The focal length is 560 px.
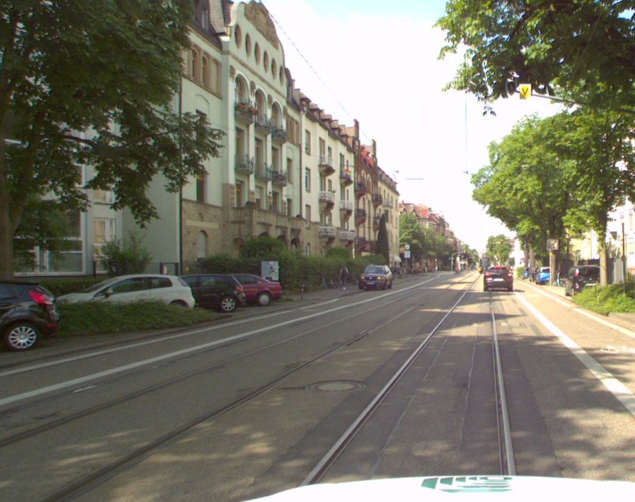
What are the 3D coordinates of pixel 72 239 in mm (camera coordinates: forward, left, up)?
(27084, 9807, 423)

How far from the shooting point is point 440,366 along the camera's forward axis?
837 centimetres

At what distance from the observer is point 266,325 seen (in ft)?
53.7

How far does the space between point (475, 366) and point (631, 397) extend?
269cm

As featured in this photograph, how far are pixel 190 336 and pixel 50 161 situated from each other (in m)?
5.47

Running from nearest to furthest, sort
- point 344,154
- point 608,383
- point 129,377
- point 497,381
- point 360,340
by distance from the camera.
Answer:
point 608,383 < point 497,381 < point 129,377 < point 360,340 < point 344,154

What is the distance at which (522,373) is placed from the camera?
24.9ft

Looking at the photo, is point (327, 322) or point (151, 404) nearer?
point (151, 404)

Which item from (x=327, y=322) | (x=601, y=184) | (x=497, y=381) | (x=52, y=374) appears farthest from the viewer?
(x=601, y=184)

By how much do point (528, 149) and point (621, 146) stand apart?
1294 cm

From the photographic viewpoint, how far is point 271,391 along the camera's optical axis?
732cm

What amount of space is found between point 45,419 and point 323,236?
50.5 m

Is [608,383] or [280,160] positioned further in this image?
[280,160]

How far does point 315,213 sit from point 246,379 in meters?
48.9

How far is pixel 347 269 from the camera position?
38.6m

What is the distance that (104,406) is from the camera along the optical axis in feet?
23.2

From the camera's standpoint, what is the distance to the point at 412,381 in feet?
24.4

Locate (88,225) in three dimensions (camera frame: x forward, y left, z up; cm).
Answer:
(2749, 934, 105)

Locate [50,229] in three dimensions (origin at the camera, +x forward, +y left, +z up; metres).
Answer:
(22.56, 8.83, 0.71)

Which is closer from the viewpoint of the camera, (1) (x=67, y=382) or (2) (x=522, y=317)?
(1) (x=67, y=382)

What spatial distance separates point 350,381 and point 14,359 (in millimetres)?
6927

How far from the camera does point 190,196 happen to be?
1383 inches

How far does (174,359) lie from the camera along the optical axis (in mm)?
10674
